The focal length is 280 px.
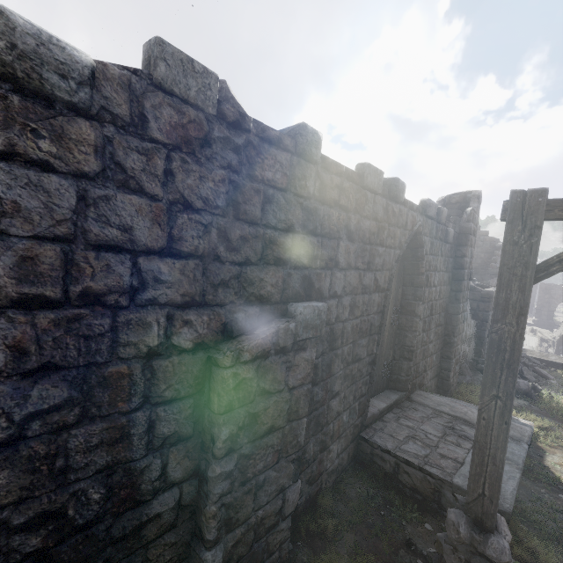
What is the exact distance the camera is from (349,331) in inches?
183

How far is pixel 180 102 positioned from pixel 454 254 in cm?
905

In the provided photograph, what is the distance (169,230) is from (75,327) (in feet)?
3.08

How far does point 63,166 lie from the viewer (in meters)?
1.73

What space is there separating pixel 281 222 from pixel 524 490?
7.03 meters

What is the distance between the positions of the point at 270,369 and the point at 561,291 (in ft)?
177

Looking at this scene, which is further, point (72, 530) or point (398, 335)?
point (398, 335)

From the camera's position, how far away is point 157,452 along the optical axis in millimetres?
2393

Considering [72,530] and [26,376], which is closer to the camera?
[26,376]

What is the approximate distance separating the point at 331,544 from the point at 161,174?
4.81 m

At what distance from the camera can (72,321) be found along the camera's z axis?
1.85 m

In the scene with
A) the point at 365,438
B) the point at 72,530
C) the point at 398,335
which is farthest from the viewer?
the point at 398,335

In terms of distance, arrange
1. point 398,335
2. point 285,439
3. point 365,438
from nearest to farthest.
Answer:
point 285,439 < point 365,438 < point 398,335

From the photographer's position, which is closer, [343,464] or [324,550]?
[324,550]

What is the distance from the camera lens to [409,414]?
6531 millimetres

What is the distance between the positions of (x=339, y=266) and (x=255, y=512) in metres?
3.13

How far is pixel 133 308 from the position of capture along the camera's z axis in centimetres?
212

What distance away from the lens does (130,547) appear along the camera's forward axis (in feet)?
7.62

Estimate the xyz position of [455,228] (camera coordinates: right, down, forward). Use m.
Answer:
(5.21, -1.60, 8.44)

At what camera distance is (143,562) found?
2.42 metres

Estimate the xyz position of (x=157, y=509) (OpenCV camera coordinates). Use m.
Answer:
(-1.09, 1.99, 2.46)

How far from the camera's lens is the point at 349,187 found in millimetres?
3945

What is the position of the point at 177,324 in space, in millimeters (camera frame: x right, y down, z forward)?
(-885, 362, 2389)
